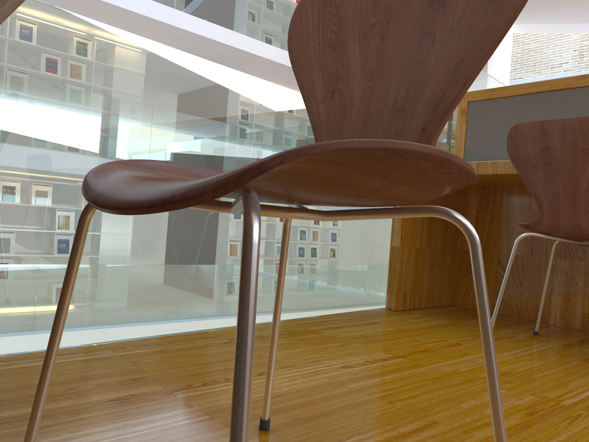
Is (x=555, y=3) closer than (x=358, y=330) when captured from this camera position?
No

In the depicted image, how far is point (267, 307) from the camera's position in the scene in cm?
165

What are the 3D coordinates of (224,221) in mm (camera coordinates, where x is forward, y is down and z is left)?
(1503, 3, 206)

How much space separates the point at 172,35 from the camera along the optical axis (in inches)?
276

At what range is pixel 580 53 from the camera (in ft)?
29.2

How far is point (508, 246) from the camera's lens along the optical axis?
7.27 ft

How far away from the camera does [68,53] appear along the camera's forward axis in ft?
3.78

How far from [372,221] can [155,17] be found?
5500 millimetres

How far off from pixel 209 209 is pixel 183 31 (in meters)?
6.91

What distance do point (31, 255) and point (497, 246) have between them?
1860mm

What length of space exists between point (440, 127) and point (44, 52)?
932 millimetres

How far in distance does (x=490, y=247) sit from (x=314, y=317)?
95cm

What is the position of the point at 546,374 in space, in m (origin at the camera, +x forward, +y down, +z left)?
(1.29, 0.39, -0.64)

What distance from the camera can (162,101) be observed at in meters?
1.33

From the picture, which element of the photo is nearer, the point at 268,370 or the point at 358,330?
the point at 268,370

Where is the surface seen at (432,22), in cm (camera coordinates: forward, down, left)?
(61, -24, -16)

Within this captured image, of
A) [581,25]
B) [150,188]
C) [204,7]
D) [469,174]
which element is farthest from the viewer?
[581,25]

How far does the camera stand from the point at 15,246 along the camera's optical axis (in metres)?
1.09

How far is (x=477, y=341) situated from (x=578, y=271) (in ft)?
2.24

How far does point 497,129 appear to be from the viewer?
7.66 ft

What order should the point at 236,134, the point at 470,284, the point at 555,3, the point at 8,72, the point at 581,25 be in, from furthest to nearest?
the point at 581,25, the point at 555,3, the point at 470,284, the point at 236,134, the point at 8,72

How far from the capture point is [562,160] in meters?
1.44
